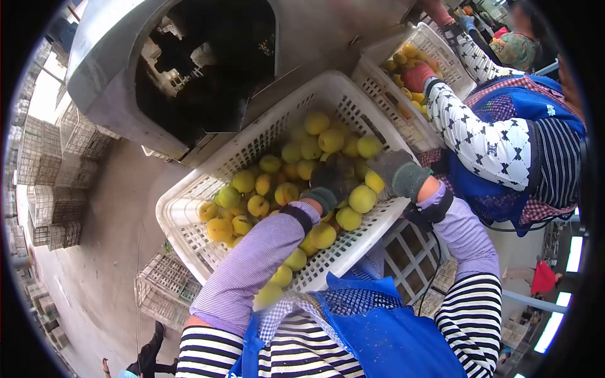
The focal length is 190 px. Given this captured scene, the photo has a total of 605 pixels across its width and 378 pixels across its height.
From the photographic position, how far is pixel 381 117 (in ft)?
1.292

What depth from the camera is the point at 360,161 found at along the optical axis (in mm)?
488

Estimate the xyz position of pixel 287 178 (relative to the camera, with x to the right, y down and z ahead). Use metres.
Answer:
(-0.029, -0.025, 0.560)

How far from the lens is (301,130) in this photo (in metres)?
0.508

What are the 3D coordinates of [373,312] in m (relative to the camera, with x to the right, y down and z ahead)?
(0.102, 0.168, 0.205)

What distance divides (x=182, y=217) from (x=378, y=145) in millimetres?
498

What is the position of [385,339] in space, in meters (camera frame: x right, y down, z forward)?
(0.103, 0.180, 0.156)

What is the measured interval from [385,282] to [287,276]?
22.5 cm

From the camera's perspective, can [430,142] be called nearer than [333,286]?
No

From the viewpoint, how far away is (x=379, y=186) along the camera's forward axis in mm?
423

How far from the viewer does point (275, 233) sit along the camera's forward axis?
29.2 cm

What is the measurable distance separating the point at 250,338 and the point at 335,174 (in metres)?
0.348

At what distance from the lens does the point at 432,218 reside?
0.912 ft

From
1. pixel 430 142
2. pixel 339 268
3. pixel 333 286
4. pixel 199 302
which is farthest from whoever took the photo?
pixel 430 142

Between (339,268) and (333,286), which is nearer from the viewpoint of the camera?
(333,286)

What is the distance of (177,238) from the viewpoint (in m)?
0.316

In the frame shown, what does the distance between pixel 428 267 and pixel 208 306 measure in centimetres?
177.8

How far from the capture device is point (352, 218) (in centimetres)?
44.1

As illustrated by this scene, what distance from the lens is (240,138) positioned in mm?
345

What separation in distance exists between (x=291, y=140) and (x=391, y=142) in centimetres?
26.8

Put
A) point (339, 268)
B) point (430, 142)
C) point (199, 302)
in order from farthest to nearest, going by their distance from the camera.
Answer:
point (430, 142) → point (339, 268) → point (199, 302)

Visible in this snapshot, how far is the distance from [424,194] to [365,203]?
15.6 centimetres

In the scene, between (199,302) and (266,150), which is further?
(266,150)
